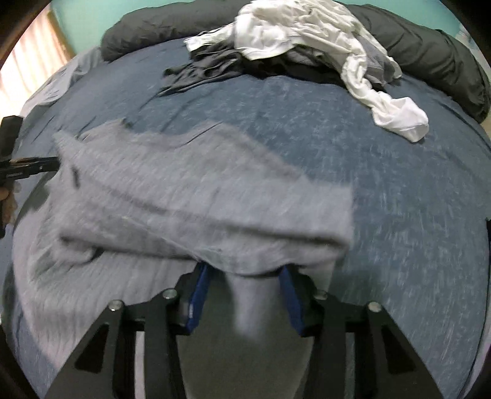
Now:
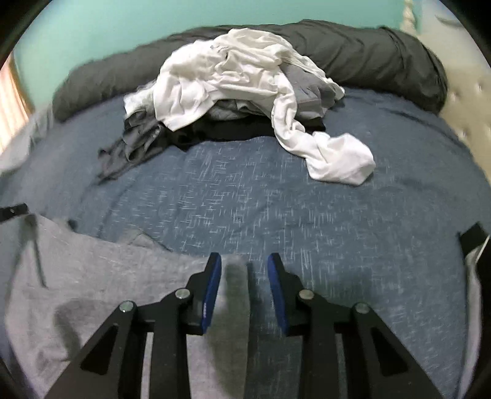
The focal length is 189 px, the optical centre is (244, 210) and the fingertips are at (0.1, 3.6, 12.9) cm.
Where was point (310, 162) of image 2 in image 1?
[375, 111]
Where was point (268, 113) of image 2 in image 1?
[339, 68]
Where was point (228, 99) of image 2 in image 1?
[306, 46]
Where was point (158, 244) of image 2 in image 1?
[241, 134]
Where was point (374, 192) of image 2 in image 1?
[425, 152]
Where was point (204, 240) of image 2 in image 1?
[286, 142]
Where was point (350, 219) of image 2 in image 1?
[408, 162]
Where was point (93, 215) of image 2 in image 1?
[158, 116]
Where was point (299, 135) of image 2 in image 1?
[367, 89]
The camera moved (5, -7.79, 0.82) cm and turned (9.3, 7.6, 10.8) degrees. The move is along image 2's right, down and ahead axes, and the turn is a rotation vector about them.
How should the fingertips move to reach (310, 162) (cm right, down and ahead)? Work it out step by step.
Same point in image 1: (375, 111)
Lens distortion: too large to triangulate
Depth by eye: about 23.9 cm
Right of the camera: about 8.8 cm
Down from the camera: about -6.4 cm
Offset = (right, down, depth) - fingertips = (8.8, -6.4, 23.9) - (0.1, 3.6, 12.9) = (8.7, -10.0, 11.0) cm
Would closing now pinch that exact spot? no
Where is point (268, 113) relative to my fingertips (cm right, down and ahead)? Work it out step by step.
Same point in image 1: (339, 68)
Lens distortion: too large to triangulate
Depth by eye: about 28.4 cm
Right of the camera: about 4.0 cm
Down from the camera: about -16.1 cm
Offset = (right, down, depth) - fingertips = (4.0, -16.1, 28.4) - (0.1, 3.6, 12.9) = (3.9, -19.7, 15.5) cm
Would closing now pinch that exact spot? no
